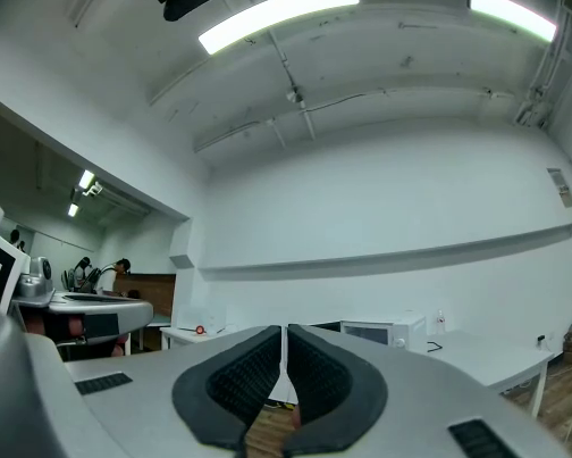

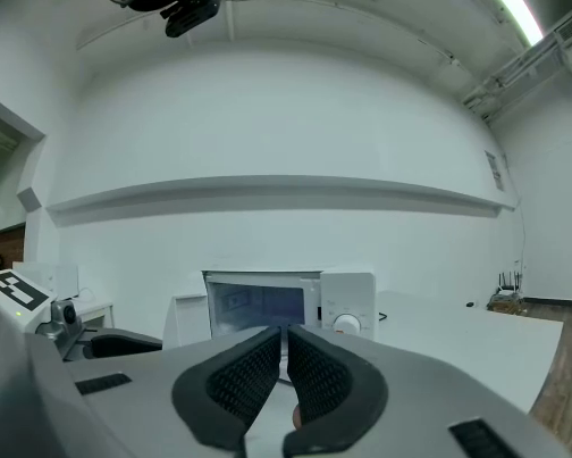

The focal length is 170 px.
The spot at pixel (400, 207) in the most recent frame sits 3.9 ft from the camera.
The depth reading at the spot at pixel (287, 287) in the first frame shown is 5.5 ft.
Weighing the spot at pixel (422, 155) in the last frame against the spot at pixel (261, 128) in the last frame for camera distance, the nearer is the spot at pixel (261, 128) in the last frame.
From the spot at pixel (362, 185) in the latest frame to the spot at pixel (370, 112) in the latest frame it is 2.0 ft.
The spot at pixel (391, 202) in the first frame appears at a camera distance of 4.7 ft.
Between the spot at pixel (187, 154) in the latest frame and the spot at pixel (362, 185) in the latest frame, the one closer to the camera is the spot at pixel (187, 154) in the latest frame.
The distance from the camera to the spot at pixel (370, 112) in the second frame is 3.7 ft.
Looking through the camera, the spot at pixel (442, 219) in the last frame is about 4.0 ft away.
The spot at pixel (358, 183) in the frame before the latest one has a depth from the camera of 5.4 ft.
